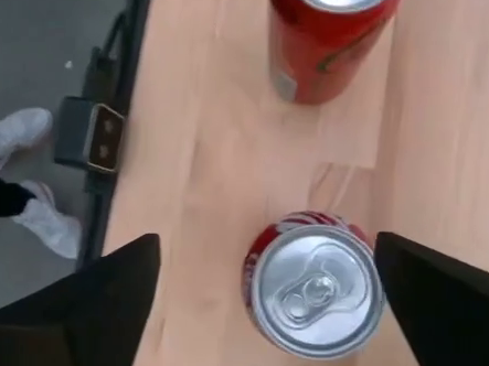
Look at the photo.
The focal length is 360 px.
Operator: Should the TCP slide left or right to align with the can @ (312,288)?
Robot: right
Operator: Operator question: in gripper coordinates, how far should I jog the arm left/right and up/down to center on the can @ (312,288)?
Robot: right: 0.020 m and down: 0.034 m
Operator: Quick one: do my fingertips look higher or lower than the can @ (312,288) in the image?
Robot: higher
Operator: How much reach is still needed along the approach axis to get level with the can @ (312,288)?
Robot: approx. 0.024 m
